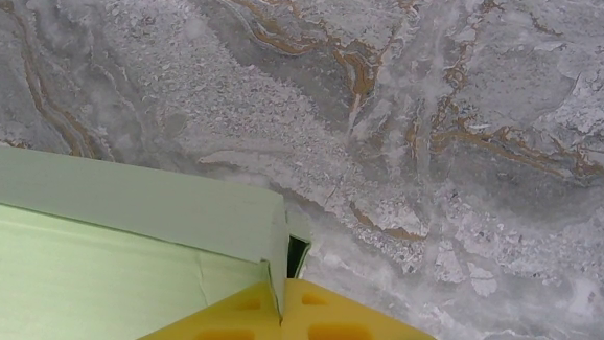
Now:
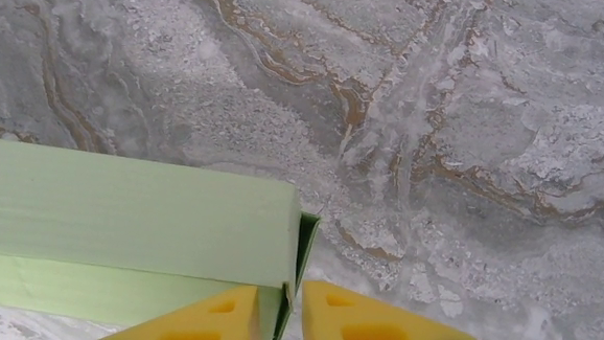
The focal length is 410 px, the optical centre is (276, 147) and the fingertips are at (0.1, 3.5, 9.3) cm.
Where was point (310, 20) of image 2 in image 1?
out of view
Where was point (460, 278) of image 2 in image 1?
[492, 254]
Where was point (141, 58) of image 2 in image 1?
[125, 45]
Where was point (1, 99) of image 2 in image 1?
out of view
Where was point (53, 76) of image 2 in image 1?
[37, 77]
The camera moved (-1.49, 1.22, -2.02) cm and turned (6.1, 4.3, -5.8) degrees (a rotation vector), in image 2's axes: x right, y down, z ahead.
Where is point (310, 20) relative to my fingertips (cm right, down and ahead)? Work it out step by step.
Match in image 1: out of view, so can't triangulate
Depth by eye ~ 25.8 cm
Right of the camera = (x - centre x) * depth / focal length = (310 - 276) * 25.8 / 410 = 2.1 cm
Down from the camera = (y - centre y) * depth / focal length = (20 - 147) * 25.8 / 410 = -8.0 cm
Offset = (right, down, depth) - fingertips = (2.1, -8.0, 25.8) - (0.1, 3.5, 9.3) = (2.0, -11.5, 16.5) cm
Would the fingertips close on that exact spot? no
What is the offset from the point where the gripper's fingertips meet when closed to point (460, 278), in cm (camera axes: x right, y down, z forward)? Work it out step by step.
Match in image 1: (492, 254)
Lens distortion: small
Without the rotation = (492, 254) rotated by (-6.1, -4.3, 5.8) degrees = (447, 317)
Parallax in y = 317 - 278 = 39 px
Pixels from centre = 317 - 147 = 170 px
Depth = (focal length * move down - pixels from centre * move ahead) / parallax = (410 * 1.22 - 170 * (-2.02)) / 39 = (500.2 - (-343.4)) / 39 = 843.6 / 39 = 21.6 cm
Right of the camera = (x - centre x) * depth / focal length = (460 - 276) * 21.6 / 410 = 9.7 cm
Down from the camera = (y - centre y) * depth / focal length = (278 - 147) * 21.6 / 410 = 6.9 cm
Offset = (right, down, depth) - fingertips = (9.7, 6.9, 21.6) - (0.1, 3.5, 9.3) = (9.6, 3.4, 12.3) cm
Would the fingertips close on that exact spot? no
